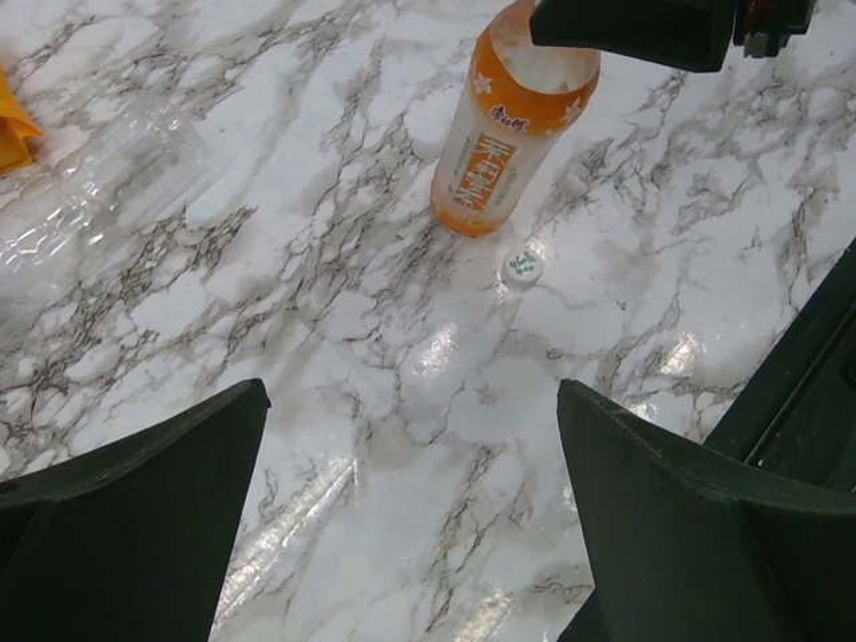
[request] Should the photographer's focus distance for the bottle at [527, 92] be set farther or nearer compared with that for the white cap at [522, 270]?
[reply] nearer
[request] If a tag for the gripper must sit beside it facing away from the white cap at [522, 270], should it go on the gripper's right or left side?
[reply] left
